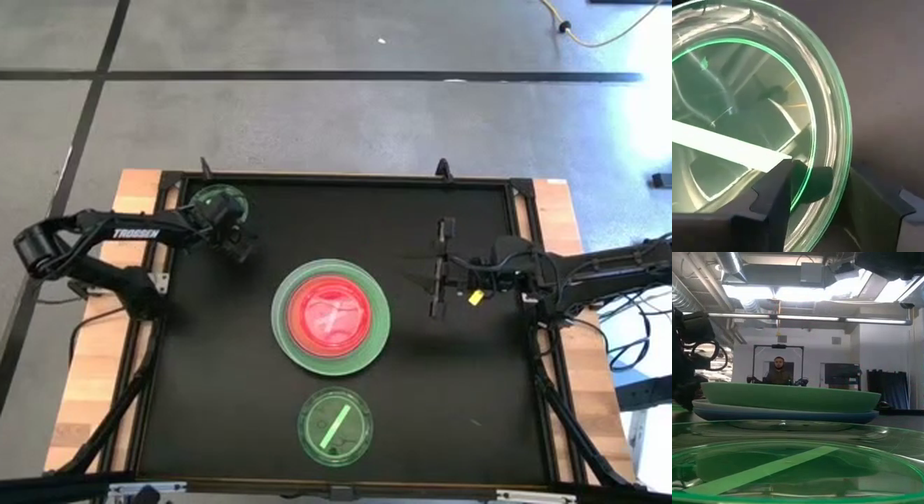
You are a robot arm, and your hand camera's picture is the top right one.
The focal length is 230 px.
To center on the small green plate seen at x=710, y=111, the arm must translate left.
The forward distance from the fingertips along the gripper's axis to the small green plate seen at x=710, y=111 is 3.2 cm.
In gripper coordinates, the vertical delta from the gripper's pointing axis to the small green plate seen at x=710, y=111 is 1.9 cm up.
